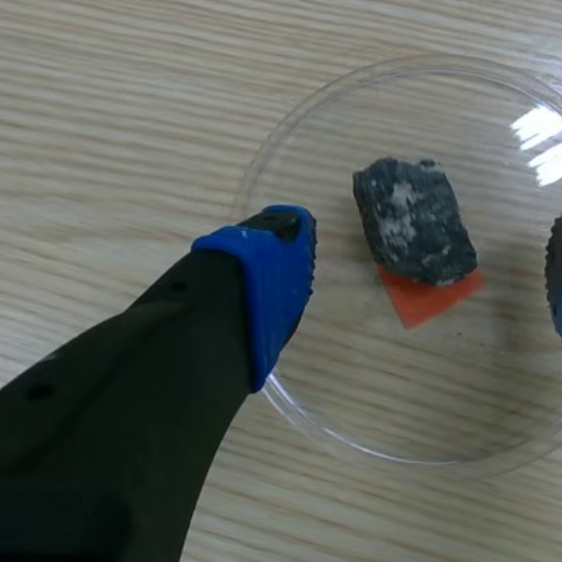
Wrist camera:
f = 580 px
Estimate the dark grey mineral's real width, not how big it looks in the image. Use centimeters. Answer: 2.0 centimeters.
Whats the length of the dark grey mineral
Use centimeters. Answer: 2.9 centimeters.
